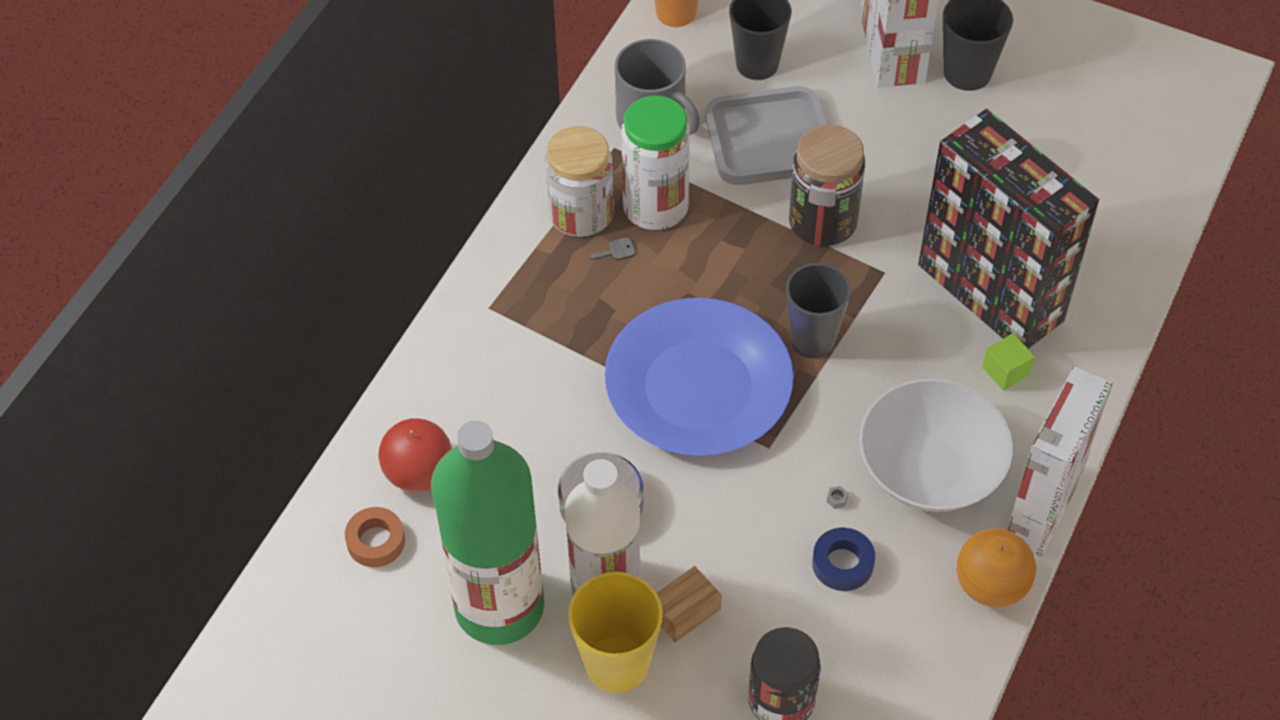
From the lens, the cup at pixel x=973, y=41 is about 225 cm away.
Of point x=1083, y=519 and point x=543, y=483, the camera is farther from point x=1083, y=519.
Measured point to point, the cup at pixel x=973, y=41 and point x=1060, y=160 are 17 cm apart.
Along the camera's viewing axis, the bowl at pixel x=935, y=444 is 207 cm out.
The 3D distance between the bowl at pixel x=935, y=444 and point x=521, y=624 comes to 46 cm.
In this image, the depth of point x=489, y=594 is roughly 186 cm.
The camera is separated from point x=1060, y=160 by 228 cm.
